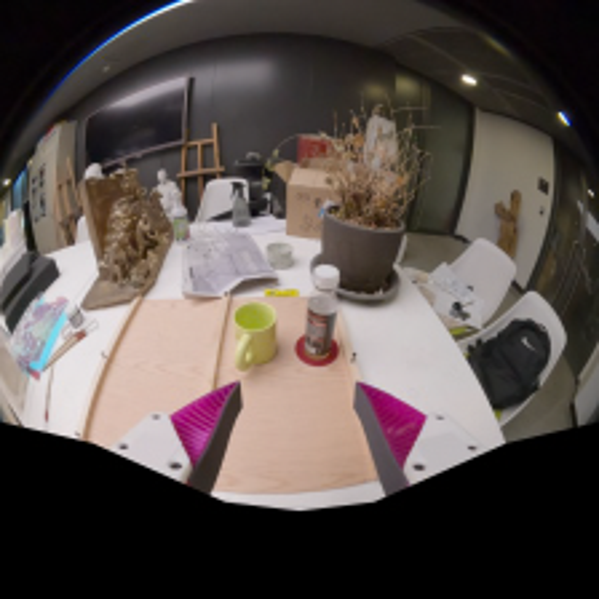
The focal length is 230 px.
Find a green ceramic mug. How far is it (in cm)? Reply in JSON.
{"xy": [255, 332], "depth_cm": 38.1}
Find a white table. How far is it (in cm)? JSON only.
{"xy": [429, 335], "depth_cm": 52.6}
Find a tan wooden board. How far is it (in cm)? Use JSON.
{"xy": [161, 362], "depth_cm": 41.2}
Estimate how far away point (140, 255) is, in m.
0.646
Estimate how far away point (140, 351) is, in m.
0.423
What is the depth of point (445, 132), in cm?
222.2
